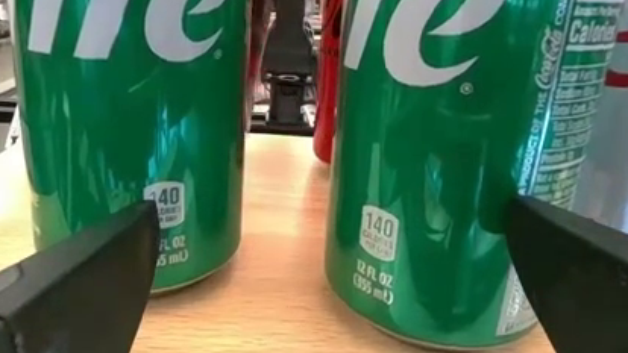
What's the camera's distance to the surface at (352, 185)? Approximately 13.8 centimetres
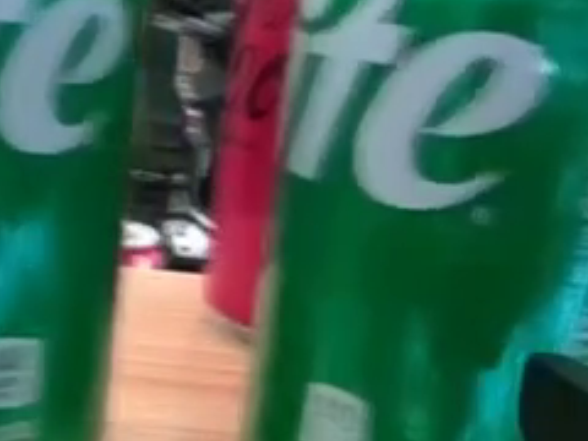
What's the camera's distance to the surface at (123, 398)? Approximately 21.2 centimetres
